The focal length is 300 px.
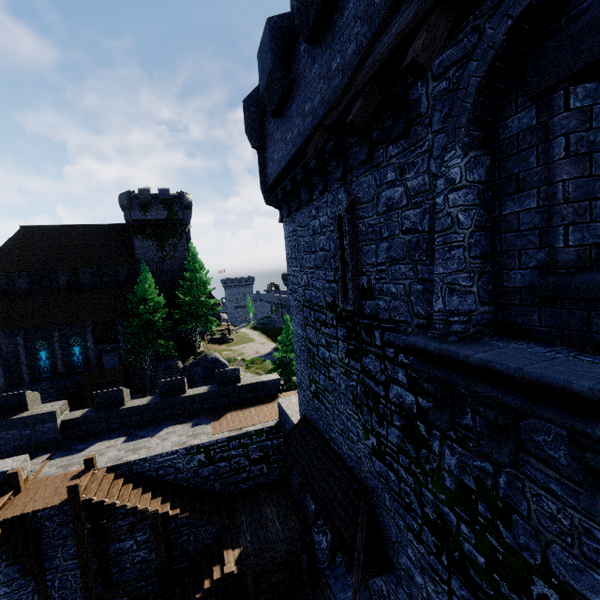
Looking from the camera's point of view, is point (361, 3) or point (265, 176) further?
point (265, 176)

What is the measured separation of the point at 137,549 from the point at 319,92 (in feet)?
58.5

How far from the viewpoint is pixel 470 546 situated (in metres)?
4.39

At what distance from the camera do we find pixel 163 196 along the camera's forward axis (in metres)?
36.3

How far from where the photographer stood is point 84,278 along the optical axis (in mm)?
34844

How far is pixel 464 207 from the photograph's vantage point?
381 cm

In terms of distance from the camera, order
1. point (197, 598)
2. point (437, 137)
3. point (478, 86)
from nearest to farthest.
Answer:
1. point (478, 86)
2. point (437, 137)
3. point (197, 598)

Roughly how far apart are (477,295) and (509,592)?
3840 millimetres

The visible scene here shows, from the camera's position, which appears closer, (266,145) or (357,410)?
(357,410)

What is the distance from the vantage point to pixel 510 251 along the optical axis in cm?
377

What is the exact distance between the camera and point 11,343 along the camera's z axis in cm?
3069

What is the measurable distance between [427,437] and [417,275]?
2.71 meters

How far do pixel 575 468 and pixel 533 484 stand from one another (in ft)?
1.92

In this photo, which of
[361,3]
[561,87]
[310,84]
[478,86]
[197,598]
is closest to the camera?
[561,87]

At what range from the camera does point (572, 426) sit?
255 centimetres

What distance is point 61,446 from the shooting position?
14.0 metres

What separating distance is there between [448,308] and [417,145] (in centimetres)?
251

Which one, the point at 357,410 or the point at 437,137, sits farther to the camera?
the point at 357,410

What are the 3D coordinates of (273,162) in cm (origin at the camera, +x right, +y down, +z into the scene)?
(-92, -471, 1030)

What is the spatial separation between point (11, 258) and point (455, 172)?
4472 centimetres

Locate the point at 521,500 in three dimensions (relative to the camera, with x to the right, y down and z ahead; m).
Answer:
(2.64, 2.38, 3.57)

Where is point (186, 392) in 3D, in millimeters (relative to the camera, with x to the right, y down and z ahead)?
(-6295, 5103, 16578)

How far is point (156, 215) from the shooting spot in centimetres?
3659
